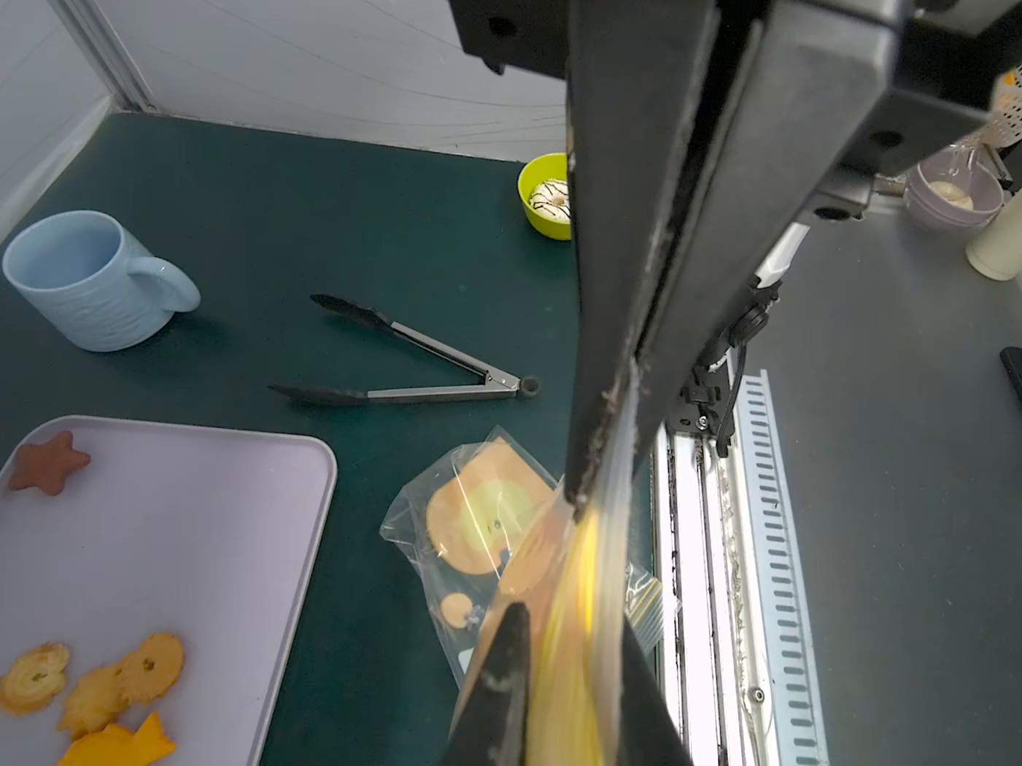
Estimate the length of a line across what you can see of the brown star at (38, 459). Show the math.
True span ≈ 5.0 cm
Opposite edges: (23, 444), (65, 485)
Span in pixels = sqrt((65 - 23)^2 + (485 - 444)^2) = 59 px
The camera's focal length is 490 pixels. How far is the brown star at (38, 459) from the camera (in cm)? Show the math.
Depth = focal length * true span / span in pixels = 490 * 5.0 / 59 = 41.5 cm
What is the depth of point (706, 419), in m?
0.495
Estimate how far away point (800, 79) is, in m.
0.072
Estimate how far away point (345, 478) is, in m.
0.443
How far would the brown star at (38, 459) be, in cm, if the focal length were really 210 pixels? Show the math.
Depth = focal length * true span / span in pixels = 210 * 5.0 / 59 = 17.8 cm
